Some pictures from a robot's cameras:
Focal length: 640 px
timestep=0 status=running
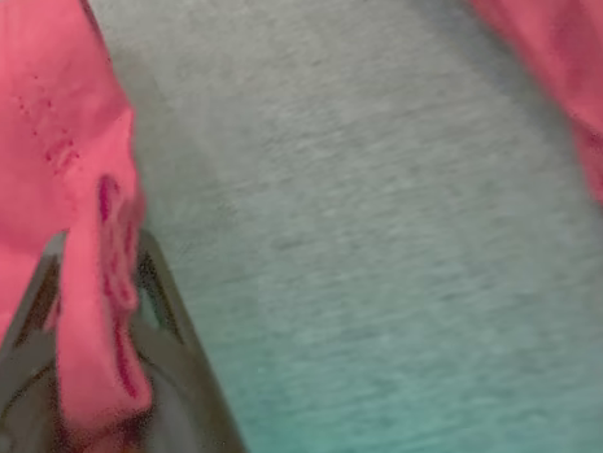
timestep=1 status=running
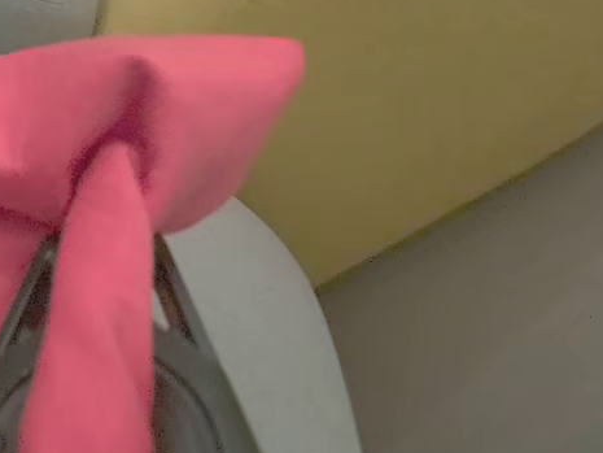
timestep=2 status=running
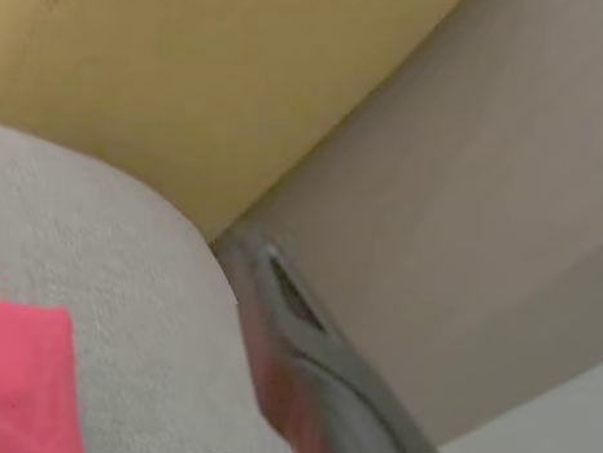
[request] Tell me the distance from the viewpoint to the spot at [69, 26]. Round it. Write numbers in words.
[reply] thirty-nine centimetres
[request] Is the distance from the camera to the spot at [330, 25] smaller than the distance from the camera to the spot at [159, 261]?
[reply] no
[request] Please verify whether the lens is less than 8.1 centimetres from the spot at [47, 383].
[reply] no
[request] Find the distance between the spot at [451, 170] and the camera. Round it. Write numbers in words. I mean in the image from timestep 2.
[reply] fifty-four centimetres
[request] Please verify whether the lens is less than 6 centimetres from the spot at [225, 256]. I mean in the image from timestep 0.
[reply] no
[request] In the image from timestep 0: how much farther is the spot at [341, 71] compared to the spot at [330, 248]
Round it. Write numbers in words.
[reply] three centimetres
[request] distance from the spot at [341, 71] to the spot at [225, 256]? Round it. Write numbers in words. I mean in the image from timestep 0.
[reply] five centimetres
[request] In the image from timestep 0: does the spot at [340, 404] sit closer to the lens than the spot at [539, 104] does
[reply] yes
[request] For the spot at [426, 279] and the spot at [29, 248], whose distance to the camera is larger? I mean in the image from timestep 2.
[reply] the spot at [426, 279]
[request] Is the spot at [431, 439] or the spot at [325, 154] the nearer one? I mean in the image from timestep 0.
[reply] the spot at [431, 439]
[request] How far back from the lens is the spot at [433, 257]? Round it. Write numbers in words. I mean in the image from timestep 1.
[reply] sixty-four centimetres
